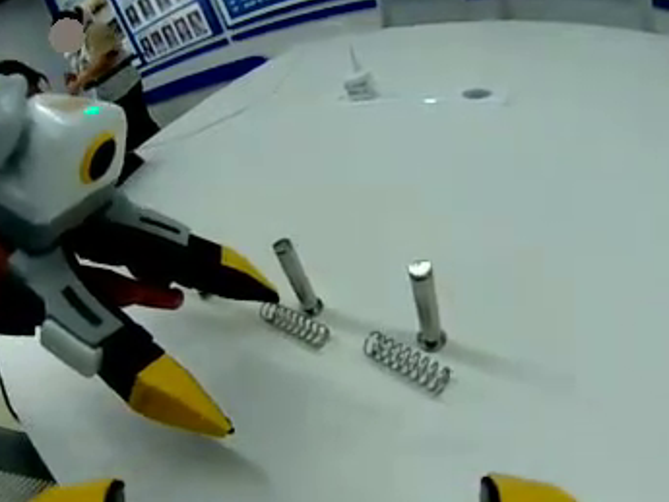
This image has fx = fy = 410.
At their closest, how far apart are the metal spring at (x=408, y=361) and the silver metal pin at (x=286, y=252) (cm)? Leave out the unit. 5
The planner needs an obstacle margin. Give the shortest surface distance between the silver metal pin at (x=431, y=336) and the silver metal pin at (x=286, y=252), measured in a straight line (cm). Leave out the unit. 7
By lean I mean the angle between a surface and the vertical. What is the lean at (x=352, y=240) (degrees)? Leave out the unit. 90
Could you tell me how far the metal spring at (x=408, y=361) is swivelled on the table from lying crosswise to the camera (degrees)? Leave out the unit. 42
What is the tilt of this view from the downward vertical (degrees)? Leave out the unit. 53
